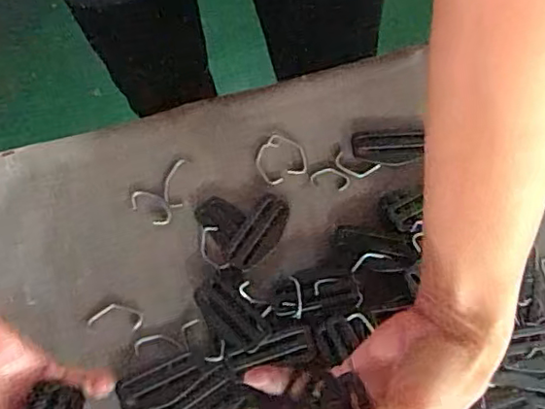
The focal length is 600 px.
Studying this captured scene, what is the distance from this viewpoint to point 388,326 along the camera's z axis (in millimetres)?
316

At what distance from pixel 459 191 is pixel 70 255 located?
0.938 ft

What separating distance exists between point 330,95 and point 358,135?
0.043 meters

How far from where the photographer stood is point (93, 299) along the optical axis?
42.4 centimetres

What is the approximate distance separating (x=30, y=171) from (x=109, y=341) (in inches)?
5.77

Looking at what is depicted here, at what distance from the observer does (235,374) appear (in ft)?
1.291

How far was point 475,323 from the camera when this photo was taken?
0.283m

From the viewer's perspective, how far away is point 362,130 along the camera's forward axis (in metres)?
0.450

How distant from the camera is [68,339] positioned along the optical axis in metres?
0.410

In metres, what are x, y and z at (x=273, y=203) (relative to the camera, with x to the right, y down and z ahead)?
(0.001, -0.001, 0.436)

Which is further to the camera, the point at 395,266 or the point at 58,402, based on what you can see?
the point at 395,266

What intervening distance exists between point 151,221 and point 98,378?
0.143 m

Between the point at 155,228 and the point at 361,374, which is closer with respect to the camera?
the point at 361,374

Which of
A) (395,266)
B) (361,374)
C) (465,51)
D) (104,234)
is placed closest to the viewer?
(465,51)

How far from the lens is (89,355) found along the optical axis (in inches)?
15.99

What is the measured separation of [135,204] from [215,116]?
9.1 cm

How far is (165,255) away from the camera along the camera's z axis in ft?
1.409

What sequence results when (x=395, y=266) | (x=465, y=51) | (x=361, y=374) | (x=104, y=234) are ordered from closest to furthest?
(x=465, y=51) < (x=361, y=374) < (x=395, y=266) < (x=104, y=234)

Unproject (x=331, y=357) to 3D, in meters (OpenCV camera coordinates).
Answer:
(0.038, 0.098, 0.380)

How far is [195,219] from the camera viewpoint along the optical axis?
1.427ft

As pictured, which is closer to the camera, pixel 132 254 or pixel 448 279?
pixel 448 279

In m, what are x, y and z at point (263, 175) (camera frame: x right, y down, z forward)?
(-0.006, -0.022, 0.443)

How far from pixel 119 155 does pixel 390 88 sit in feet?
0.707
